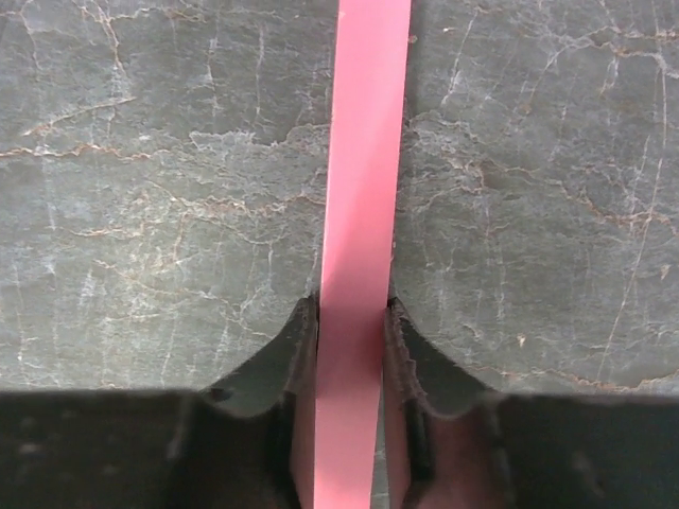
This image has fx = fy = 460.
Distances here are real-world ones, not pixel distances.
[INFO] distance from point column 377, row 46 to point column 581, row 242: 10 cm
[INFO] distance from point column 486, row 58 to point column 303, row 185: 7 cm
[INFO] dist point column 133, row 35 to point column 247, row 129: 4 cm
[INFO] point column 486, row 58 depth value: 15 cm
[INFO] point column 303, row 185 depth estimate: 15 cm
